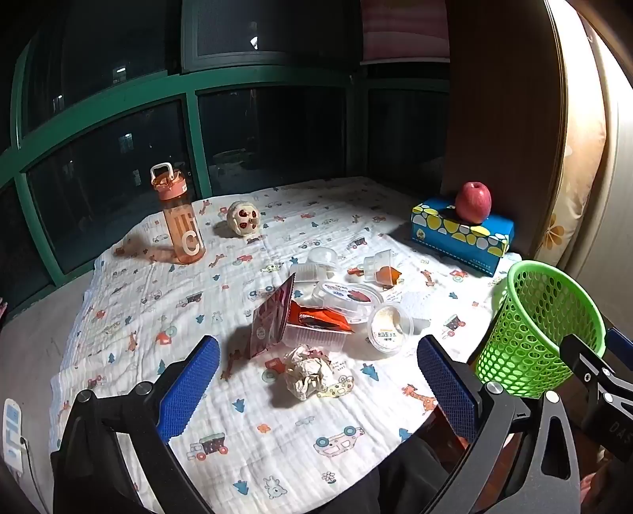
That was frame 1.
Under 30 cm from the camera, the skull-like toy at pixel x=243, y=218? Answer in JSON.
{"estimate": false}
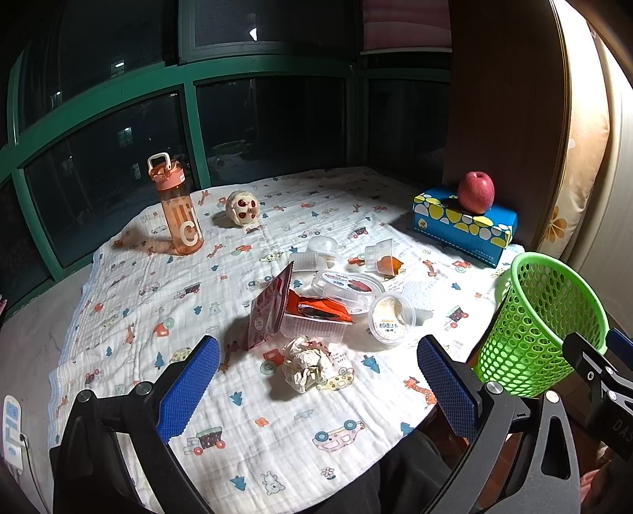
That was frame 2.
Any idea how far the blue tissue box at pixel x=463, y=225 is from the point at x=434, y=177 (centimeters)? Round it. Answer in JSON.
{"estimate_cm": 40}
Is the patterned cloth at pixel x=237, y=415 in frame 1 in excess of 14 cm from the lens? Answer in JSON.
{"estimate": true}
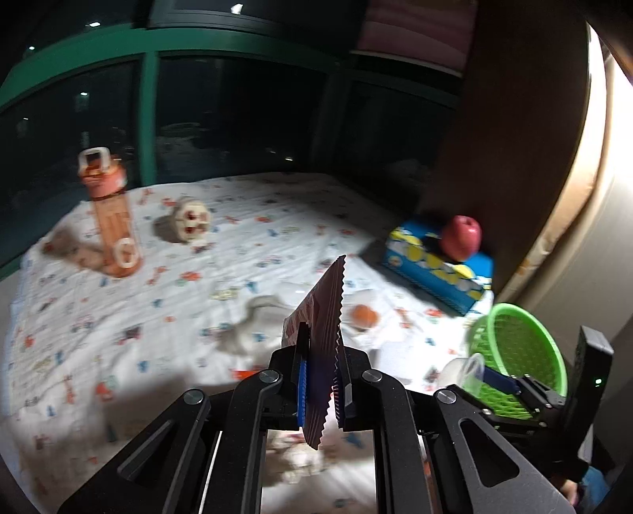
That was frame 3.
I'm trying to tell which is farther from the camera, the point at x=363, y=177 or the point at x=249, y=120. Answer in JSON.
{"estimate": "point at x=363, y=177"}
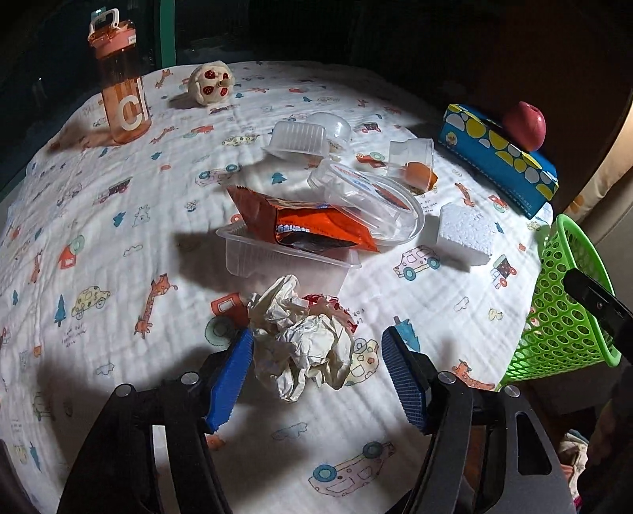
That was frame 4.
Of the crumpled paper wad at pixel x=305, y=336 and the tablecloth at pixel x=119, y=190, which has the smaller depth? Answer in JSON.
{"estimate": "crumpled paper wad"}
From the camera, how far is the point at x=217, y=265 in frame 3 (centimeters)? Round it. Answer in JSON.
{"estimate_cm": 42}
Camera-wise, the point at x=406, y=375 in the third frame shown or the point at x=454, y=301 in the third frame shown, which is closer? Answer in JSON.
{"estimate": "point at x=406, y=375 in the third frame shown"}
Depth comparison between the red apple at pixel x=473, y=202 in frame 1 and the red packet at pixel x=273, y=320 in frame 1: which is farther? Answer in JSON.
{"estimate": "red apple"}
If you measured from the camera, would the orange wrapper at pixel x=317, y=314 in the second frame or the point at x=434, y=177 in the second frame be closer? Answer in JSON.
{"estimate": "orange wrapper at pixel x=317, y=314 in the second frame"}
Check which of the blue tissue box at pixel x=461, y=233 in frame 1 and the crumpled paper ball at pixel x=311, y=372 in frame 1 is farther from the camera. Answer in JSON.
{"estimate": "blue tissue box"}
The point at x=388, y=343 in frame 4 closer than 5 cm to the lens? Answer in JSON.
{"estimate": false}
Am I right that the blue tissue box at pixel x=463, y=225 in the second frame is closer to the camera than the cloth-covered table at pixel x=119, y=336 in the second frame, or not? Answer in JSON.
{"estimate": false}
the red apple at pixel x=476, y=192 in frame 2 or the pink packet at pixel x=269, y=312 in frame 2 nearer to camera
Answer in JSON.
{"estimate": "pink packet"}
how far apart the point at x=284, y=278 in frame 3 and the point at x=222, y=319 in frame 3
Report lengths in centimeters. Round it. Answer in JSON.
{"estimate_cm": 14}
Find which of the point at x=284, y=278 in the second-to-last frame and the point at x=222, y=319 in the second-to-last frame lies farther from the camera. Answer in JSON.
{"estimate": "point at x=284, y=278 in the second-to-last frame"}
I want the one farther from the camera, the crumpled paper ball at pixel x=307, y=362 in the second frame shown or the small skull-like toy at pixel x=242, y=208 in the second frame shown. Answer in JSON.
{"estimate": "small skull-like toy"}
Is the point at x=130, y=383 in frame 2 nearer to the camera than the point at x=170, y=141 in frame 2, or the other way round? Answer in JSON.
{"estimate": "point at x=130, y=383 in frame 2"}
